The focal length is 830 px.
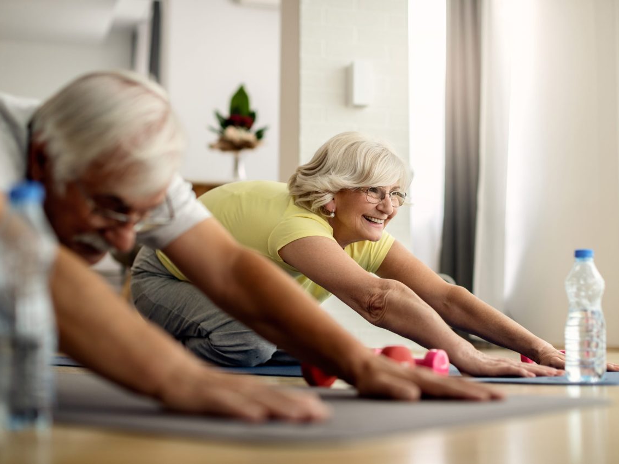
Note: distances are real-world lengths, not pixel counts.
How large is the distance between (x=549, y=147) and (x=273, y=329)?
3.84 meters

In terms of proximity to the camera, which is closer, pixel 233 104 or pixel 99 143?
pixel 99 143

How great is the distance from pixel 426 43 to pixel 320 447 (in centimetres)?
475

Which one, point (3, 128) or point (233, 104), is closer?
point (3, 128)

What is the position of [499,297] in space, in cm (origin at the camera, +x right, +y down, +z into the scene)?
(113, 39, 496)

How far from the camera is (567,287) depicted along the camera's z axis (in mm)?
2018

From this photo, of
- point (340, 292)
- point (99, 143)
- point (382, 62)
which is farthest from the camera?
point (382, 62)

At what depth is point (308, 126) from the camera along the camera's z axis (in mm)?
4387

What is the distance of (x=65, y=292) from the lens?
957 mm

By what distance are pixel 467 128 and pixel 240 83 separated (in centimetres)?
255

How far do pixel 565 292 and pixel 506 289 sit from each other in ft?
1.44

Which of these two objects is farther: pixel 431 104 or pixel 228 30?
pixel 228 30

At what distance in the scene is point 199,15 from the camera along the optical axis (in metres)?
7.00

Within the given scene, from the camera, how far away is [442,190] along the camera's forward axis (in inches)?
209

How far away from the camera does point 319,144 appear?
4.41 meters

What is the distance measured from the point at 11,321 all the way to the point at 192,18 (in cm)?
642

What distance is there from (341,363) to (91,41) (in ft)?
26.7

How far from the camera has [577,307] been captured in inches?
81.7

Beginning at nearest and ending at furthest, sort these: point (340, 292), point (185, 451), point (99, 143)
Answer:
point (185, 451) → point (99, 143) → point (340, 292)

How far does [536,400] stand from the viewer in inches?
52.8

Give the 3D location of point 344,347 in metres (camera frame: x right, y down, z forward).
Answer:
(0.05, 0.16, 1.18)

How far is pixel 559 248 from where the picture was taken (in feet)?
15.4

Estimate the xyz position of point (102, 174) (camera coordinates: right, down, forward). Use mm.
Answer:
(-271, -76, 1093)
